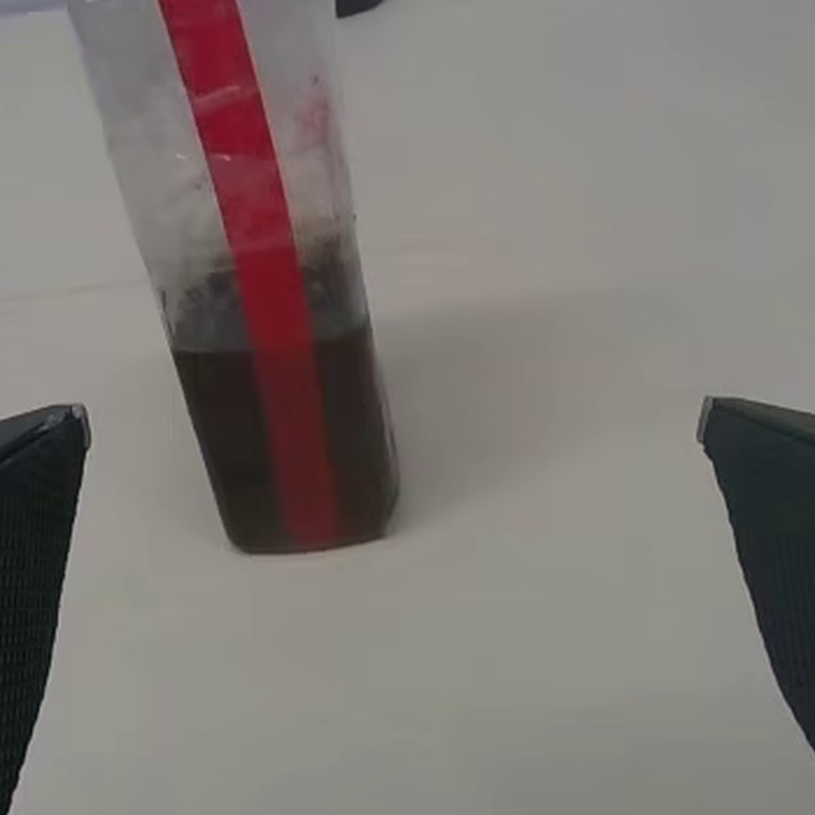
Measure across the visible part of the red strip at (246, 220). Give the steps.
True size ≈ 1.3 cm
Edges: (224, 226), (287, 211)
Apparent size = sqrt((287 - 224)^2 + (226 - 211)^2) = 65 px
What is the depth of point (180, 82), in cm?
16.3
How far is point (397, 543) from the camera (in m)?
0.221
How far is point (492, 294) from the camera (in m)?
0.296
